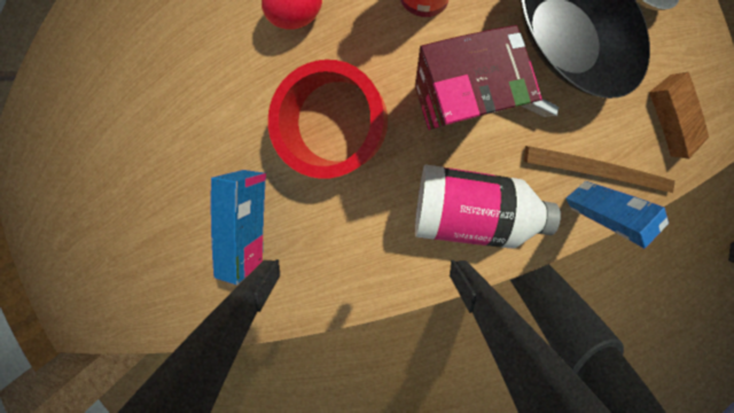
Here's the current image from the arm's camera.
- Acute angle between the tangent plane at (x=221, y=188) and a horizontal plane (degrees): 0
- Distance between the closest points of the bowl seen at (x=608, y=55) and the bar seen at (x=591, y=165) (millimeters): 63
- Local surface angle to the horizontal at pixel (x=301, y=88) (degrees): 90
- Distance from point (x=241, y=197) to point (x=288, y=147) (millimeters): 63
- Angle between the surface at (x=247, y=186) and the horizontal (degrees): 90
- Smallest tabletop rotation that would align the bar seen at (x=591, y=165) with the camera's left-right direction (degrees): 5
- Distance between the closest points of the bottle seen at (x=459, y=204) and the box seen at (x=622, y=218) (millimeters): 28
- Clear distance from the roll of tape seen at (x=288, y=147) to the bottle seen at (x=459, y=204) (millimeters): 41
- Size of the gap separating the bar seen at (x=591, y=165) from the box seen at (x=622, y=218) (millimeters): 8
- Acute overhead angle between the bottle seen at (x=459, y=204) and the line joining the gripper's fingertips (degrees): 6
